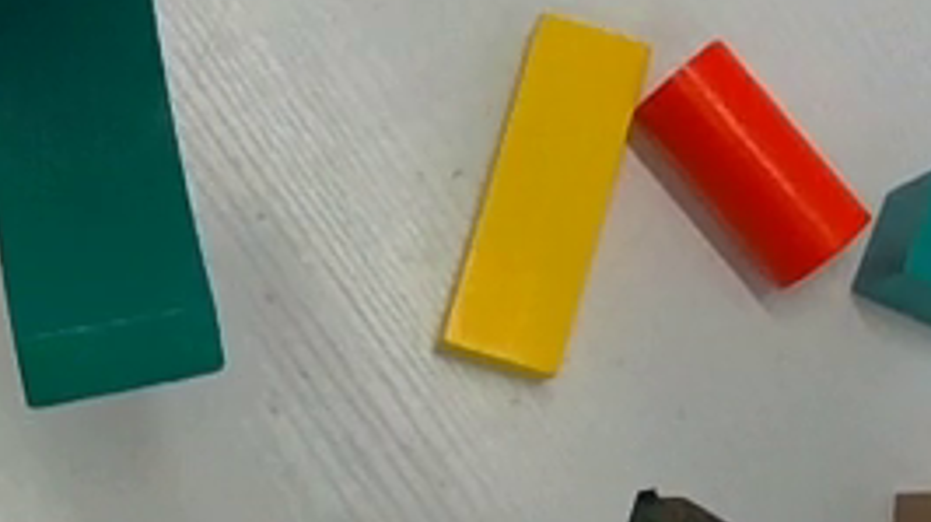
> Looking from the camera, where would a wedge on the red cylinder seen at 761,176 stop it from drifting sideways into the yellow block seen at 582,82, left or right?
left
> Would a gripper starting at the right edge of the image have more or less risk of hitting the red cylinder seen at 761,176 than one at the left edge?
more
